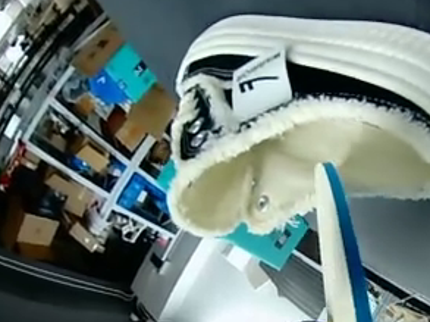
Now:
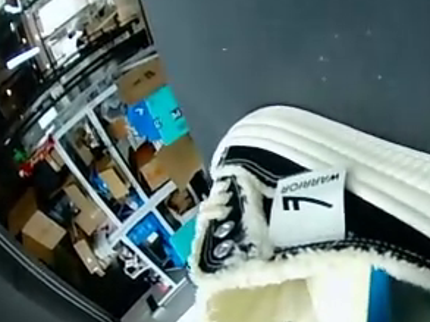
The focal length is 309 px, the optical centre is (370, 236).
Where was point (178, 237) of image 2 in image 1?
[163, 180]
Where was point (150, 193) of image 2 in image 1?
[130, 155]
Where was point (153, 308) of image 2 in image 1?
[158, 264]
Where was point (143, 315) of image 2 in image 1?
[150, 275]
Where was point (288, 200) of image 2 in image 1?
[243, 85]
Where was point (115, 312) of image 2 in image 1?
[123, 281]
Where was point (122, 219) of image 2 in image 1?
[109, 189]
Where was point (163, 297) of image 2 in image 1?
[166, 251]
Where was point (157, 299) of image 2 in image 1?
[160, 254]
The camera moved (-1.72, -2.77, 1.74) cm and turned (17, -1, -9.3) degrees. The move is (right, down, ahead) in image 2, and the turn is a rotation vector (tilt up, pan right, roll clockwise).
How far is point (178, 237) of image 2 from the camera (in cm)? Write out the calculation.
In image 1: (163, 180)
Lens distortion: too large to triangulate
Depth by eye ~ 52.4 cm
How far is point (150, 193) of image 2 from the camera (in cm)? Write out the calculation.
In image 1: (130, 155)
Lens distortion: too large to triangulate
Depth by eye ~ 241.0 cm
